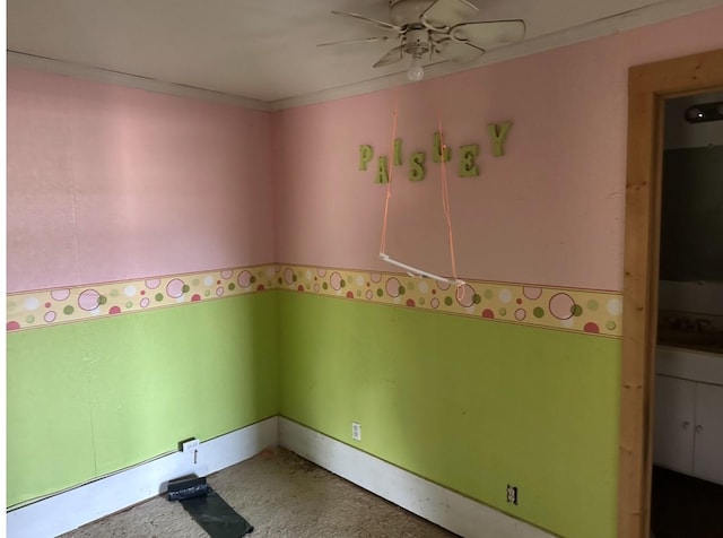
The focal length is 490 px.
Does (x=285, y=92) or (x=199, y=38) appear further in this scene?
(x=285, y=92)

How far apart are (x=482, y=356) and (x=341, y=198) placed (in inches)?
46.6

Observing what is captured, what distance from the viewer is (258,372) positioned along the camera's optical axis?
3.22 meters

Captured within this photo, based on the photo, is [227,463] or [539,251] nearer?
[539,251]

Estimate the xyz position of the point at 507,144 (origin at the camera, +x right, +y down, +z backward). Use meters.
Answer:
(0.62, -0.53, -2.11)

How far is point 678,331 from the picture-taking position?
3018 millimetres

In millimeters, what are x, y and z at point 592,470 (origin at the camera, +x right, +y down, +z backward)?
(930, 812, -1988)

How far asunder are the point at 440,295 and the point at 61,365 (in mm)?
1880

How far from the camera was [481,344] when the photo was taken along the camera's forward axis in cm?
227

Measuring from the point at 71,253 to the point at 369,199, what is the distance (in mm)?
1514

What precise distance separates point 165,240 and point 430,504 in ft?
6.55

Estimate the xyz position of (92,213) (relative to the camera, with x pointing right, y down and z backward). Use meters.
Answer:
(-1.34, -0.28, -2.46)

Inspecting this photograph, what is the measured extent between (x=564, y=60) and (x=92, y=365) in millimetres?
2595

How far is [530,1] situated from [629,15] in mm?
403

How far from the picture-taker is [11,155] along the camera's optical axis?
2217mm

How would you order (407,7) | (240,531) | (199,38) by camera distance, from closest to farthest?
1. (407,7)
2. (199,38)
3. (240,531)

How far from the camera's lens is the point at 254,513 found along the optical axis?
2611mm

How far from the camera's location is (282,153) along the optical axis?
3148 millimetres

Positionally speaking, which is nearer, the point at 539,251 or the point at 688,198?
the point at 539,251

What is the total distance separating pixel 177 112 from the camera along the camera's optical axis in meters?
2.75

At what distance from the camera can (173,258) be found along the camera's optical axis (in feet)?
9.14

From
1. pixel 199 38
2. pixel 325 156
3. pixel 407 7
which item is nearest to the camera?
pixel 407 7

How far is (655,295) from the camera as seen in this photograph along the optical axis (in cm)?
184
